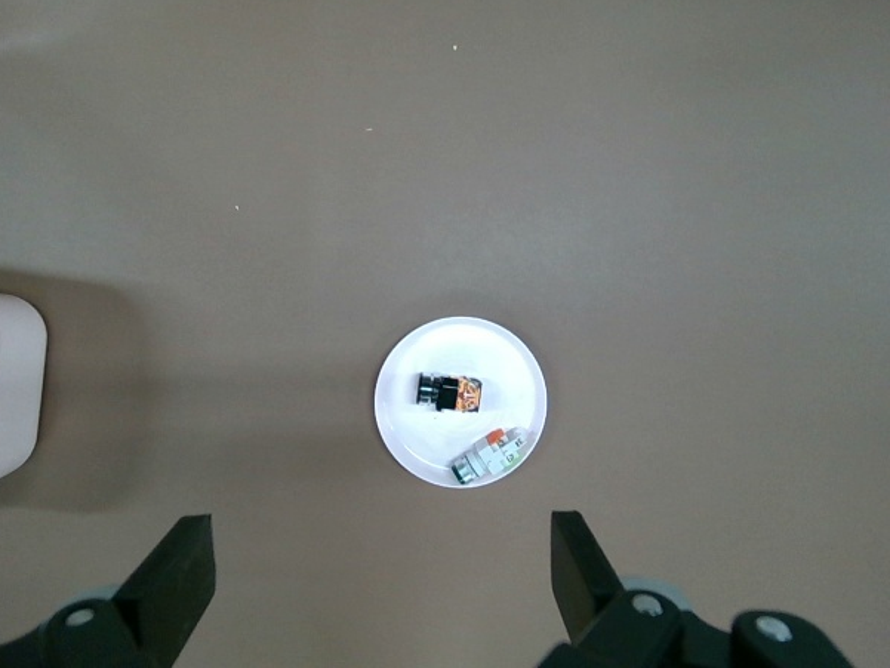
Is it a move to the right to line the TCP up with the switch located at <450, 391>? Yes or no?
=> yes
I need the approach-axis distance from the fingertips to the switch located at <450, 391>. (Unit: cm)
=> approx. 43.8 centimetres
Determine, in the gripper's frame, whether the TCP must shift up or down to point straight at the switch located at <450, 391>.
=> down
